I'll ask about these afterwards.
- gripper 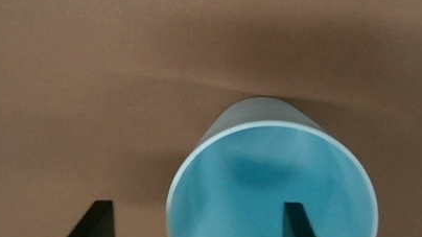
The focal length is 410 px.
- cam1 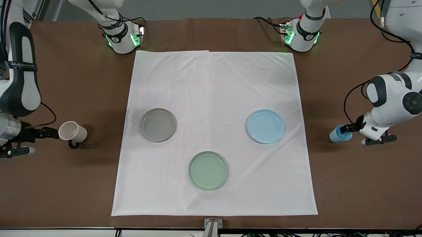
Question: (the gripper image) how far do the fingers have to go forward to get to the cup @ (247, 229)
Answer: Estimated 30 millimetres.

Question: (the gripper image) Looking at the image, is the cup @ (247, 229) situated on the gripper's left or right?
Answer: Right, judging by the image.

